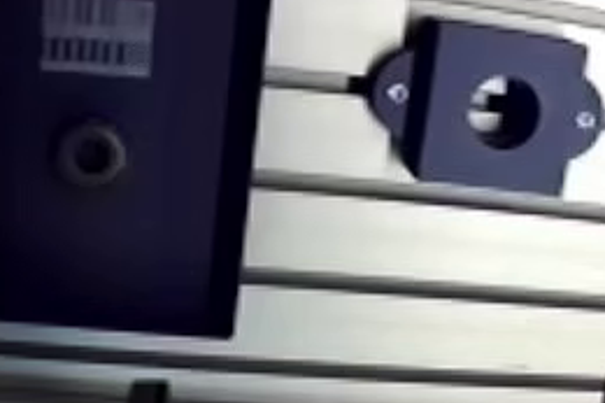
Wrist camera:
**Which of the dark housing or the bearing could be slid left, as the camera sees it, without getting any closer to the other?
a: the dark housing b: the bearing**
b

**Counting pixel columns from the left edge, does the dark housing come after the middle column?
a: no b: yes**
b

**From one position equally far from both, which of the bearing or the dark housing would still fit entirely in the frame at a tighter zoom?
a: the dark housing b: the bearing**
b

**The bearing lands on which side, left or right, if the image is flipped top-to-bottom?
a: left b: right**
a

